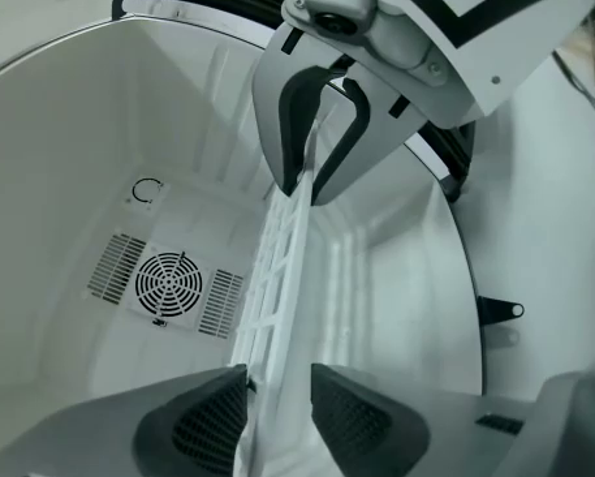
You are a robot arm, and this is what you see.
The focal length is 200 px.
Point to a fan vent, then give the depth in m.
x=169, y=282, 0.207m
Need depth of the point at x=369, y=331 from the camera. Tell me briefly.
Looks like 0.234m.
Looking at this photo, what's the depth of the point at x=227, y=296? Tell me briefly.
Roughly 0.241m from the viewpoint.
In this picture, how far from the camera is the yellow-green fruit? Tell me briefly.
I'd need a view that shows the yellow-green fruit, and this one doesn't.
